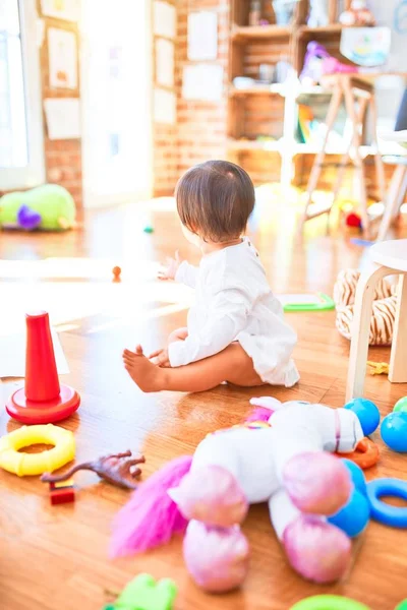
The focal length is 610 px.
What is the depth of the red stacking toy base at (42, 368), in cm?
96.4
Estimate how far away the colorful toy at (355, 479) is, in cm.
75.6
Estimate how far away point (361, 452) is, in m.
0.867
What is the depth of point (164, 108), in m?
4.145
